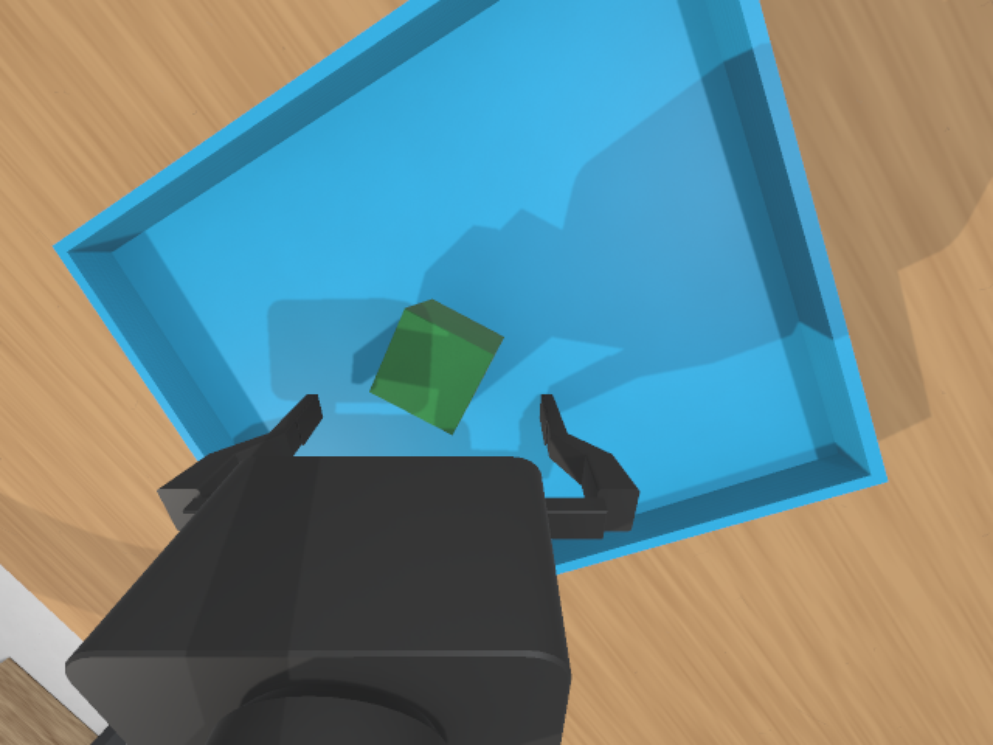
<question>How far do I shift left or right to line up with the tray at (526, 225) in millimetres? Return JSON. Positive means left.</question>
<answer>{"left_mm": -41}</answer>
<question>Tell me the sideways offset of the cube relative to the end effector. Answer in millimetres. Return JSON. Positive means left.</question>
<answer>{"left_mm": -7}</answer>
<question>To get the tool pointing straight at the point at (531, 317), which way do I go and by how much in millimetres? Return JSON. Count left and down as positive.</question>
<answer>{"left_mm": -43, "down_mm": -37}</answer>
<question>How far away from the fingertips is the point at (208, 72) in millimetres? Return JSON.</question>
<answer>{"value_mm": 160}</answer>
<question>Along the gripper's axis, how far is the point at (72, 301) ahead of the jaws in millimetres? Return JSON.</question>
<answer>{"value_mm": 41}</answer>
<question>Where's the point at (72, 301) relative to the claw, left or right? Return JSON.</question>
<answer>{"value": "left"}</answer>
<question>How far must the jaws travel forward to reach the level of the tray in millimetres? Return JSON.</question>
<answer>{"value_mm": 17}</answer>
